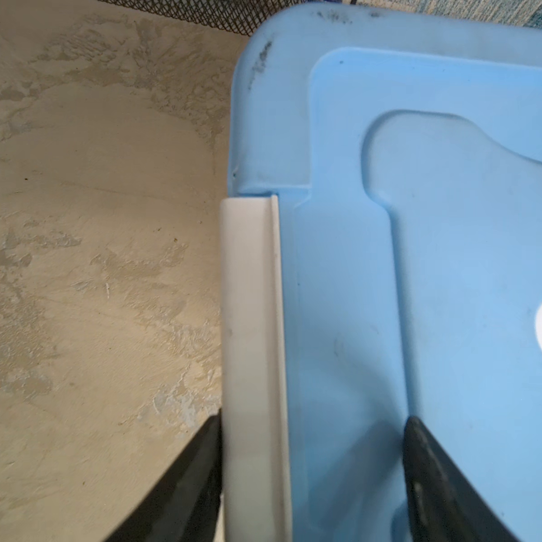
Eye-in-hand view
How much reach is still needed along the approach axis to get level with the blue lid near <488, 168>? [centimeters] A rough figure will do.
Approximately 6 cm.
The blue lid near <488, 168>: lateral and vertical shift needed to align the TCP? [centimeters] A rough figure will do.
Right: 7 cm; up: 7 cm.
